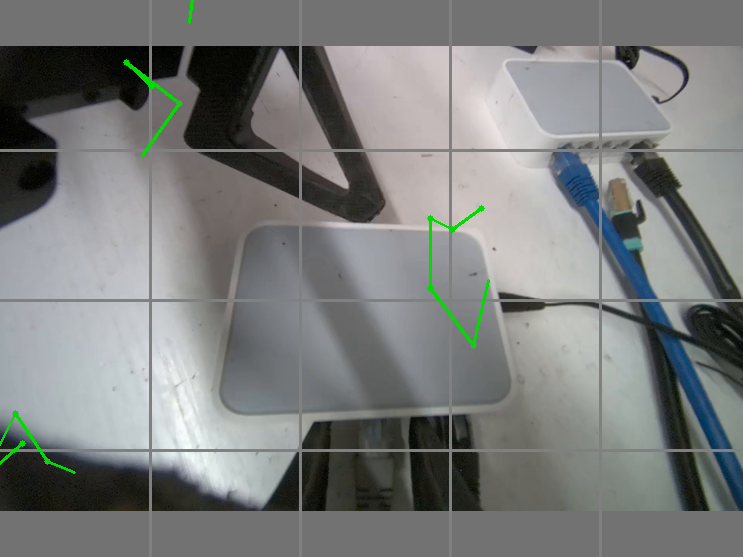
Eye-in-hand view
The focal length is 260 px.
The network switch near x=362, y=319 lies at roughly 0.095 m from the camera.
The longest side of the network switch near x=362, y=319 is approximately 0.102 m.
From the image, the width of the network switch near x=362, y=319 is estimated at 0.068 m.
